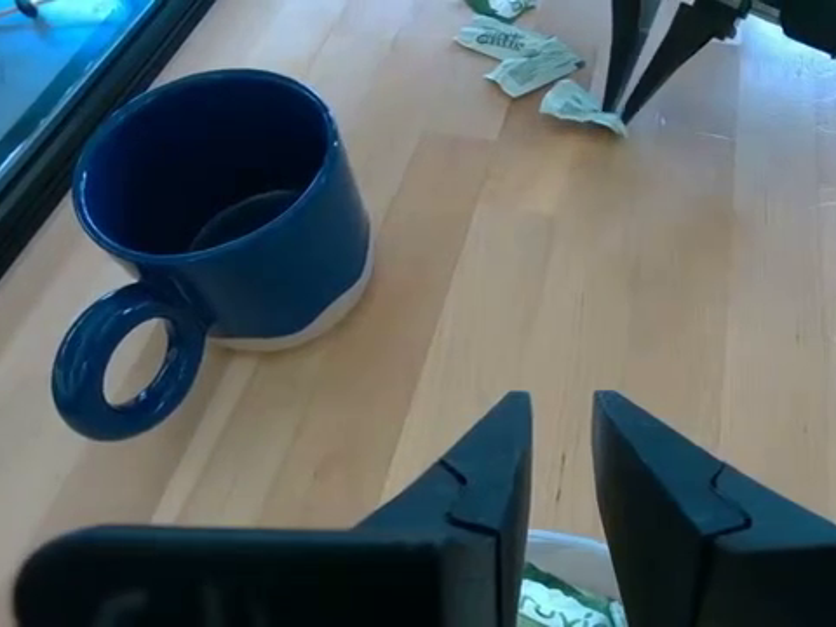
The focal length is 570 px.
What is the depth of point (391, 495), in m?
0.247
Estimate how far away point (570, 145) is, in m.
0.347
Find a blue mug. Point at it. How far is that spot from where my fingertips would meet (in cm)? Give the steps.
Where the fingertips would meet: pixel (543, 417), depth ≈ 11.0 cm
Blue mug: pixel (216, 199), depth ≈ 29.1 cm
Ahead = object depth − fingertip depth = 29.1 − 11.0 = 18.1 cm
Right of the fingertips ≈ -15.2 cm
Down from the fingertips ≈ -8.1 cm
Distance = √(ahead² + right² + down²) = √(18.1² + (-15.2)² + (-8.1)²) = 25.0 cm
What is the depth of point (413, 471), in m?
0.252
